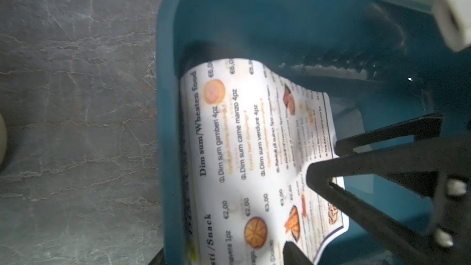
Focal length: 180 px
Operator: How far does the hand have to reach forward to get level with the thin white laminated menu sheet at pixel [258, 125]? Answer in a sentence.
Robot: In the gripper's forward direction, the gap from the tips to the thin white laminated menu sheet at pixel [258, 125] measures 3.7 cm.
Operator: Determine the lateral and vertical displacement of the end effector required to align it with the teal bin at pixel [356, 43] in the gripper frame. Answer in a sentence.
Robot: The in-plane displacement from the gripper axis to the teal bin at pixel [356, 43] amounts to 11.5 cm right and 9.5 cm up.
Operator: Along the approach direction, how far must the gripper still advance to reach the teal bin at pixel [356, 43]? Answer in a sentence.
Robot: The along-axis distance from the fingertips to the teal bin at pixel [356, 43] works out to 12.0 cm.
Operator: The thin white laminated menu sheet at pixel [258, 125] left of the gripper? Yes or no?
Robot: No.
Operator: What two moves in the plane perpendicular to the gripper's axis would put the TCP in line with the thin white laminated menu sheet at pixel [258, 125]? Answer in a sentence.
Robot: To center the thin white laminated menu sheet at pixel [258, 125] on the tool axis, the gripper moves 1.7 cm right and 5.2 cm up.
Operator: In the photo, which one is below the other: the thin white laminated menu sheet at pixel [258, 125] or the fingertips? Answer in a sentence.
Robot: The fingertips appear below the thin white laminated menu sheet at pixel [258, 125] in the photo.
